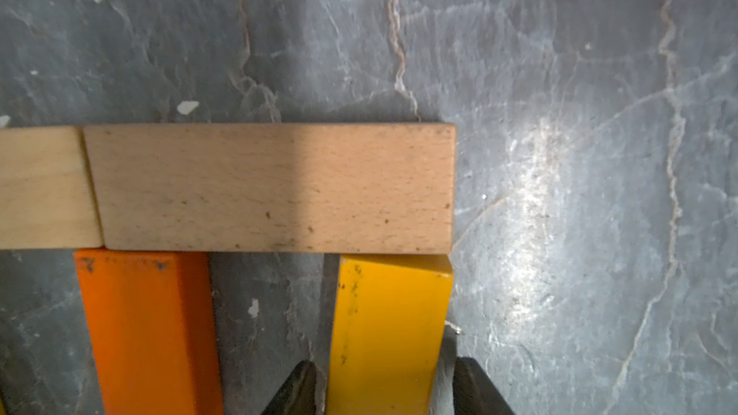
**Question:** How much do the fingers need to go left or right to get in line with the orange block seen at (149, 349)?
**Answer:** About 2.6 in left, I think.

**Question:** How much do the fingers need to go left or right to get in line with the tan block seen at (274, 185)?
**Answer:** About 1.1 in left, I think.

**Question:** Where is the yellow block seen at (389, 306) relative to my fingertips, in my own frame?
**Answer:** The move is 0.0 in right, 1.2 in up and 0.0 in back.

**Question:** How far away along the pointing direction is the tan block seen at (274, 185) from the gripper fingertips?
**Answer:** 0.4 in or so.

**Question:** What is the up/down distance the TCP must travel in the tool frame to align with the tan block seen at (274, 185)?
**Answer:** 2.2 in up relative to the gripper axis.

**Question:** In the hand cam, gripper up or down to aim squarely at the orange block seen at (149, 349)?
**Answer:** In the picture, up.

